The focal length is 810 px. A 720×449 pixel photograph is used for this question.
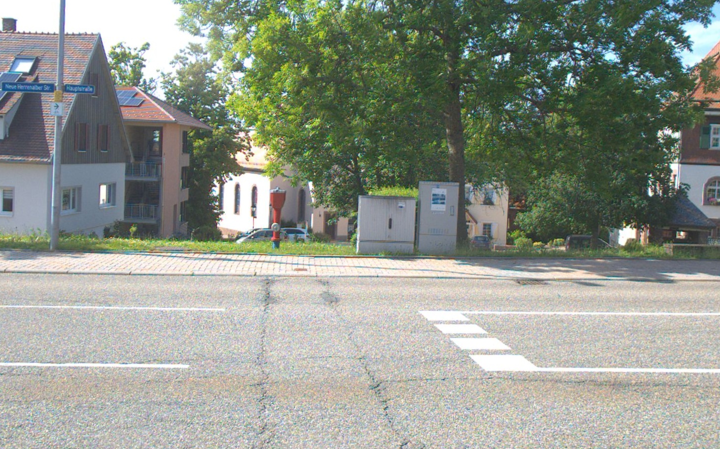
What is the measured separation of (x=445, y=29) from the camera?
55.0 feet

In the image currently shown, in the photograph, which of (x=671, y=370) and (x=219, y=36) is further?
(x=219, y=36)

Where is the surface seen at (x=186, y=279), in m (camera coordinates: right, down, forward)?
(-2.71, 0.82, 12.65)

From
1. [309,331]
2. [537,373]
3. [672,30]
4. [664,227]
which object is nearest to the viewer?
[537,373]

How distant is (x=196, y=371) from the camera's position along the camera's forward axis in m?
6.66

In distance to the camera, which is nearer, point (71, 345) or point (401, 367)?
point (401, 367)

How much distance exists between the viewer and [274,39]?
1512cm

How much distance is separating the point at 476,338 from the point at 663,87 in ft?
40.3

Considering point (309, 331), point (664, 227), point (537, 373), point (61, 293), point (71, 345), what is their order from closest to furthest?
point (537, 373), point (71, 345), point (309, 331), point (61, 293), point (664, 227)

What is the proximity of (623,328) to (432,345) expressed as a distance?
2.54 m

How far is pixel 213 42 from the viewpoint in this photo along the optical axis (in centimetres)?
2029

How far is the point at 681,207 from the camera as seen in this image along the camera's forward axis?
5182 centimetres

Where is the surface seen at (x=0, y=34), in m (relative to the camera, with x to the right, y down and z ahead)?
(-19.15, -9.64, 42.51)

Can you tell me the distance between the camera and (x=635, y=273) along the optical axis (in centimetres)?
1445

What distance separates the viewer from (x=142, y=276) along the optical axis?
13.0 meters

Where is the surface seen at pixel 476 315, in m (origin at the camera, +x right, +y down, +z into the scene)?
(1.38, 1.03, 9.79)

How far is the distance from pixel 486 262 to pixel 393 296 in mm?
4715

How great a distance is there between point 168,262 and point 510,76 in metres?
7.28

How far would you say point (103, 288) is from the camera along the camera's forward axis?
37.5 feet

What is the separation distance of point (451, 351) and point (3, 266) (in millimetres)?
8875

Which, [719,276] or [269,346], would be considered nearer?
[269,346]

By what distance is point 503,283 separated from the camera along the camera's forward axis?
508 inches

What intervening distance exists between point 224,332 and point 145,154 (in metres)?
62.2
